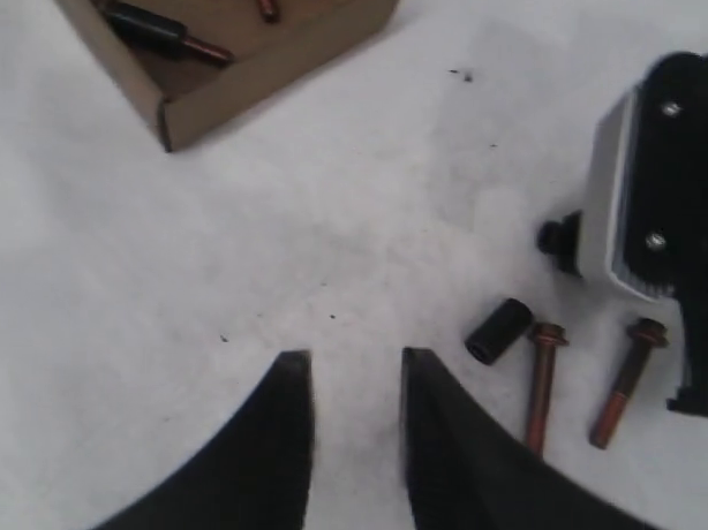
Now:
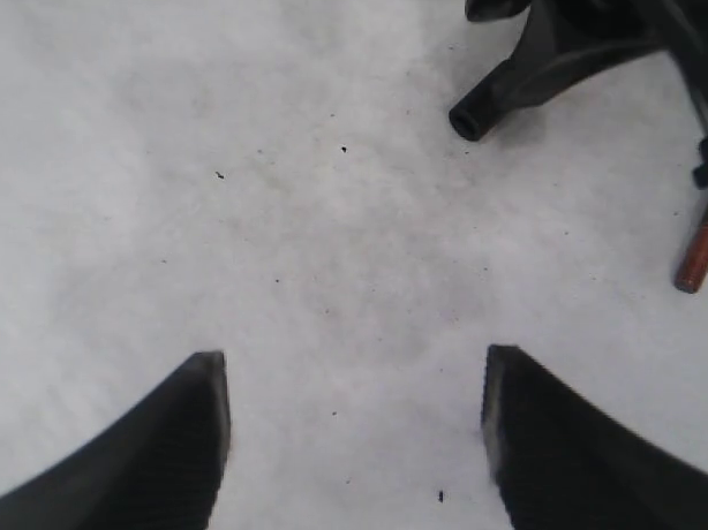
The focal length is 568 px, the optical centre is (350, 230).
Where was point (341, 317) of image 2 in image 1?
hidden
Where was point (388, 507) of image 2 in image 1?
out of view
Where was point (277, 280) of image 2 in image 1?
hidden
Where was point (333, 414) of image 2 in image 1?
out of view
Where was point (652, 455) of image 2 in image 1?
on the gripper
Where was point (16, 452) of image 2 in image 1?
out of view
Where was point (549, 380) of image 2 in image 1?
on the gripper
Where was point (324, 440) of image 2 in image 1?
out of view
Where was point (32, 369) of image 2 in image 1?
out of view
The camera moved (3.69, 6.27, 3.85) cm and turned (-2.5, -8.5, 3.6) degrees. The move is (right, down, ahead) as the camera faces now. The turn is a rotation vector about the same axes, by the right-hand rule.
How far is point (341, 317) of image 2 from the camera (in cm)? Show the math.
Match in image 1: hidden, so can't triangulate
Depth ≈ 22.2 cm
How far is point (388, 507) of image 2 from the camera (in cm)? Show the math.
Match in image 1: out of view, so can't triangulate
Depth ≈ 20.7 cm
